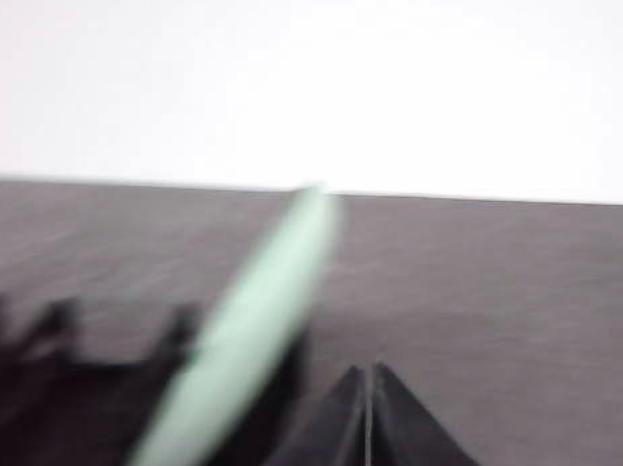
| distance camera to the point at (x=259, y=16) | 70.3 centimeters |
| the point at (x=566, y=343) z distance from camera | 47.4 centimeters |
| far object the point at (x=551, y=160) vs the point at (x=484, y=379) | the point at (x=551, y=160) |
